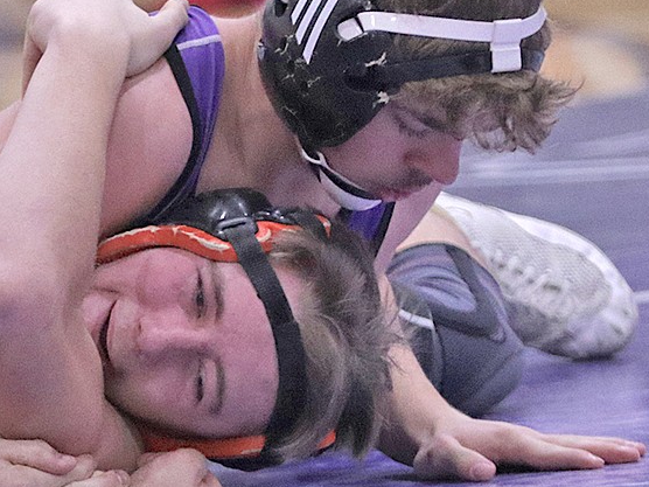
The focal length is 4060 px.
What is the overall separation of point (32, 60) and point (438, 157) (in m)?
0.39

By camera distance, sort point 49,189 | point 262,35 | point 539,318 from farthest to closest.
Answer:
1. point 539,318
2. point 262,35
3. point 49,189

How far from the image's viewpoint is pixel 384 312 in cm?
374

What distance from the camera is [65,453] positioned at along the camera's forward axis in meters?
3.38

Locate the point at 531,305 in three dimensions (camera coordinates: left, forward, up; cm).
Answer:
(-25, 487, -7)

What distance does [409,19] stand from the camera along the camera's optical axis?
11.9 ft

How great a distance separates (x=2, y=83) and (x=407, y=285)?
211 inches

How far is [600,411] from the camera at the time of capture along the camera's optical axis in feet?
14.1

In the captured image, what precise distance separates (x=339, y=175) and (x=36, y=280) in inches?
28.9

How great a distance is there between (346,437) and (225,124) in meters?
0.37

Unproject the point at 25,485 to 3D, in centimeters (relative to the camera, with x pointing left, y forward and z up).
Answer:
(24, 327, -19)

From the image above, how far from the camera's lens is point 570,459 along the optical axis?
12.5 feet

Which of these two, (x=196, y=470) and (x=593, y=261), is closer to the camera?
(x=196, y=470)

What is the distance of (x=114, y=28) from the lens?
11.9 feet

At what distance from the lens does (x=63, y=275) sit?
3238mm

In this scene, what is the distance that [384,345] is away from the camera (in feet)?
12.0

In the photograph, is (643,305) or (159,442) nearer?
(159,442)

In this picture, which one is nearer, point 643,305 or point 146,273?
point 146,273

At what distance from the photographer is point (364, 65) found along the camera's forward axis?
12.0ft

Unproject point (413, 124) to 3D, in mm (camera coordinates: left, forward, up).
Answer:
(-82, 3751, 110)

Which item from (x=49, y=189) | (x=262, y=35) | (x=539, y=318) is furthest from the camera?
(x=539, y=318)

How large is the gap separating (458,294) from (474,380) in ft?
0.81

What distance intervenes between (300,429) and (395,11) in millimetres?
408
